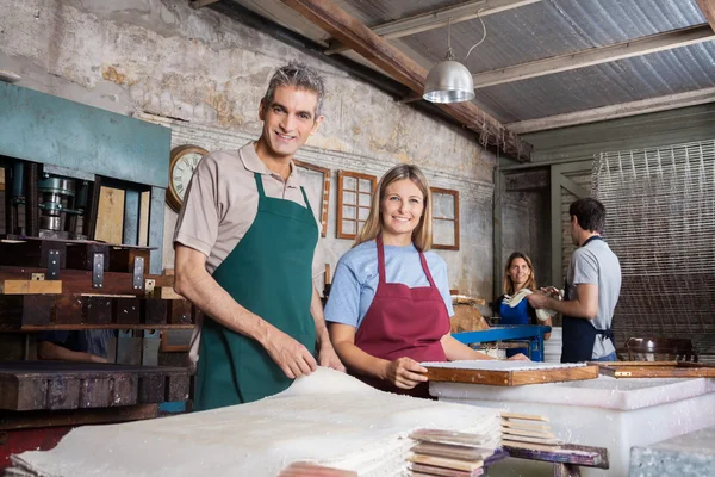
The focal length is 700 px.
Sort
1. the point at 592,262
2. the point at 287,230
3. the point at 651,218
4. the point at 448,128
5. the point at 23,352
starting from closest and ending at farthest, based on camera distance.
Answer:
the point at 287,230, the point at 23,352, the point at 592,262, the point at 651,218, the point at 448,128

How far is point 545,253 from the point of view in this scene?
11.1 m

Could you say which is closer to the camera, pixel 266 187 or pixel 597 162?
pixel 266 187

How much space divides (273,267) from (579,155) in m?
8.80

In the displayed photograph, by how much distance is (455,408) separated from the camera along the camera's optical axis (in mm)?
1175

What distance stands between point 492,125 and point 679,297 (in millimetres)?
3511

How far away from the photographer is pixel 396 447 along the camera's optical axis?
0.91 m

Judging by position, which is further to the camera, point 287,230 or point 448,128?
point 448,128

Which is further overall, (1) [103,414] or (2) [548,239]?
(2) [548,239]

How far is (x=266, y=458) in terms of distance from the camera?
0.82 m

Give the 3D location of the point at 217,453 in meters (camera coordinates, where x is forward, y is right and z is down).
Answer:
(0.85, -0.17, 0.26)

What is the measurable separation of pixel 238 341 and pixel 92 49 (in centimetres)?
515

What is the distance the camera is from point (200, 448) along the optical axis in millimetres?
868

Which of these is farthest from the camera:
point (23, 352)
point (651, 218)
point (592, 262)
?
point (651, 218)

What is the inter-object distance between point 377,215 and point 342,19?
4894 mm

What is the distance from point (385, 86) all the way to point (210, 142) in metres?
2.97

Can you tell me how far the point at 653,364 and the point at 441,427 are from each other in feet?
4.26

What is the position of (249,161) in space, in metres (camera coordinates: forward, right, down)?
(2.19, -0.34, -0.24)

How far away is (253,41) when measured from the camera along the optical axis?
7.66 metres

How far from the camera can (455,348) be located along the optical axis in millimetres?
2516

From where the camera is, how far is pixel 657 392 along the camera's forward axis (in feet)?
4.93

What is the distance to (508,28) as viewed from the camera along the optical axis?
24.6 ft

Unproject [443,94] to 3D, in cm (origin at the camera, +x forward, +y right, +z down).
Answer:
(639, 78, -130)
